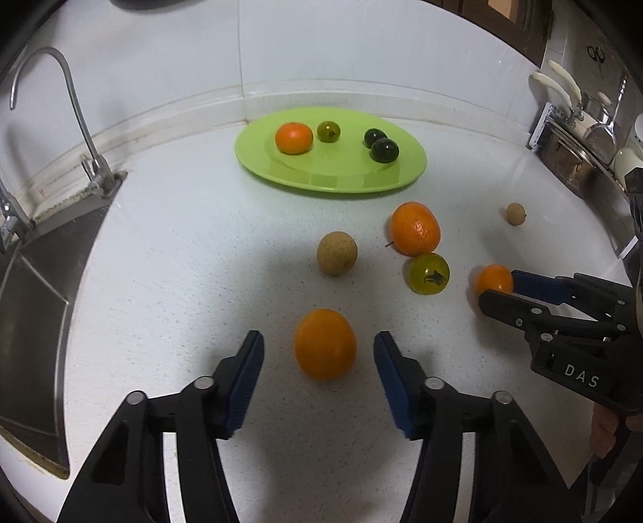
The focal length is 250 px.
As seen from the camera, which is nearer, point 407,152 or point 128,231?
point 128,231

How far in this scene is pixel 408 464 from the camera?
0.325 ft

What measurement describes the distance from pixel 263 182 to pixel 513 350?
26.4 centimetres

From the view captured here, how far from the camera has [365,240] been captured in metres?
0.187

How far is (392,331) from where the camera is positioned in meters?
0.146

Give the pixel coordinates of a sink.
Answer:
(32, 282)

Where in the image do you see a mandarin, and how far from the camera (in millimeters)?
[294, 138], 229 millimeters

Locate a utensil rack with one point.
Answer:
(571, 153)

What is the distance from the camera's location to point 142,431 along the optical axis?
47mm

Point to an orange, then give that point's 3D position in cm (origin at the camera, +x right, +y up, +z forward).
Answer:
(326,344), at (0.3, -3.3, 11.2)

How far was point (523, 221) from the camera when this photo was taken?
0.206m

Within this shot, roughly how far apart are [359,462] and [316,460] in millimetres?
23

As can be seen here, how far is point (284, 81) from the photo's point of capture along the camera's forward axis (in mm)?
287

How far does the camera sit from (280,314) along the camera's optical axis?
0.491 ft

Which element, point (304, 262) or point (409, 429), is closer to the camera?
point (409, 429)

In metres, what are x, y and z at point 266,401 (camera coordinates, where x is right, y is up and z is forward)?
(-0.028, -0.070, 0.119)

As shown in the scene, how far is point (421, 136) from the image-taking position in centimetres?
32.2

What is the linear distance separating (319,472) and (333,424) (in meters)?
0.030

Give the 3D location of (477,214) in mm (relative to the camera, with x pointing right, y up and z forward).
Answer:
(169, 62, 220)

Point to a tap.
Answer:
(76, 101)

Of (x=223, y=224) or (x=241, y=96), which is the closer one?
(x=223, y=224)

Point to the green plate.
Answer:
[322, 185]

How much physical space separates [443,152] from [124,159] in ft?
1.631
